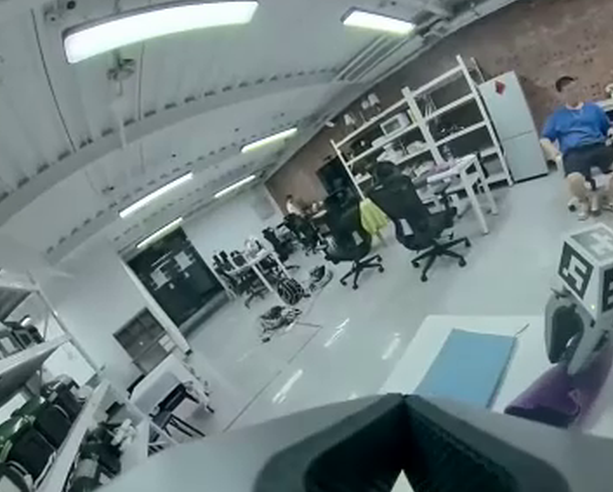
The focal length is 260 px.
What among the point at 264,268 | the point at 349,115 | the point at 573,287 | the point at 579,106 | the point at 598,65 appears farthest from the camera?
the point at 264,268

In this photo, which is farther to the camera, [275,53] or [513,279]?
[275,53]

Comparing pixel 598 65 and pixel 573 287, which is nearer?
pixel 573 287

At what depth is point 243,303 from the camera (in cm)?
611.2

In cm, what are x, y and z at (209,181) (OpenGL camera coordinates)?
(-230.7, 149.1, -640.1)

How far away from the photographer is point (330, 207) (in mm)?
3003

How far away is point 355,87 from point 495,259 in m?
4.256

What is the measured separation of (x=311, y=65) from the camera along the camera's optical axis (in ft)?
11.747

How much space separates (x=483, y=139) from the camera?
329.1 cm

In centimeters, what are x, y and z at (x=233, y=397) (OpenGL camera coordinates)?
(-84.5, -154.2, -262.5)

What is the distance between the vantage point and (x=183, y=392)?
2.516 metres

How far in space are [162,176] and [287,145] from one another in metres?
2.993

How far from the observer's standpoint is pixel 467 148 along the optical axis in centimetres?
353.3

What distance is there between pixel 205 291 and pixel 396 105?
5.845 metres

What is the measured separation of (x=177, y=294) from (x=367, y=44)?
6.371 m

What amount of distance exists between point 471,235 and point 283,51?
3137mm

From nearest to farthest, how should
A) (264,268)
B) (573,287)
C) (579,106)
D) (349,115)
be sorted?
(573,287) → (579,106) → (349,115) → (264,268)

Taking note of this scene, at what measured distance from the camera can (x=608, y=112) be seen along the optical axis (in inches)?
69.18

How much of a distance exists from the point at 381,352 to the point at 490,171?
3.428 meters

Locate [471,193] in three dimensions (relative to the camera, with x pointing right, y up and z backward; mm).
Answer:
(1648, 583, -2328)

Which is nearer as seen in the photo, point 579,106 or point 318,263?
point 579,106

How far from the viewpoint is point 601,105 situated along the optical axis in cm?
179.8

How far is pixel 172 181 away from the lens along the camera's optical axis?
4.042 m
